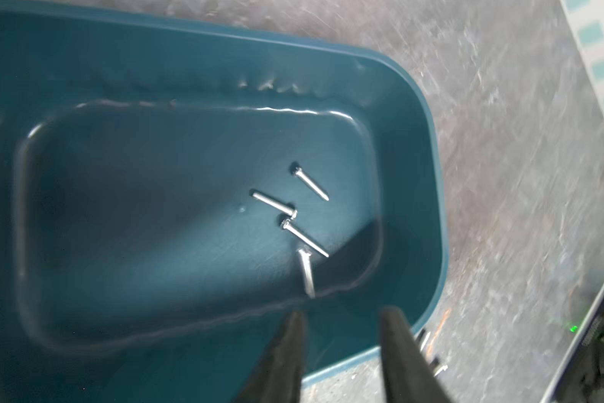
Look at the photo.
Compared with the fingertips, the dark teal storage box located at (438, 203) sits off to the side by 6.6 centimeters to the right.
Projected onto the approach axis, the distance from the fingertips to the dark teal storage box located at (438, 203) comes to 8.0 centimeters.
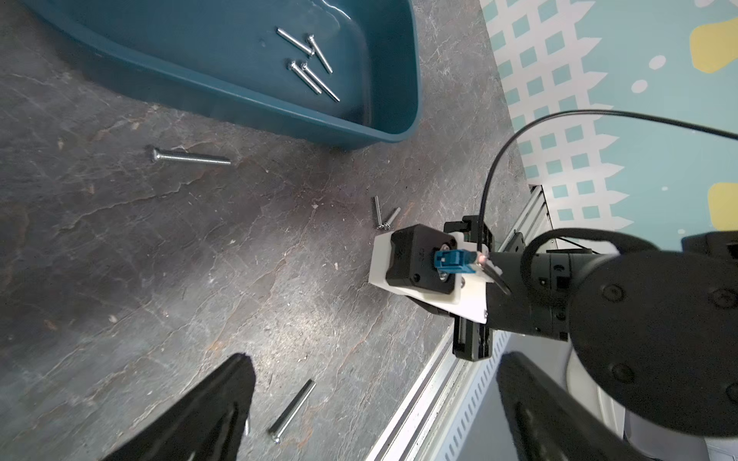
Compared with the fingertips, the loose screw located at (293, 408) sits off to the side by 5.9 centimeters to the left.
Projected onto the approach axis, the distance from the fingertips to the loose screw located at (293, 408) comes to 5.2 centimeters.
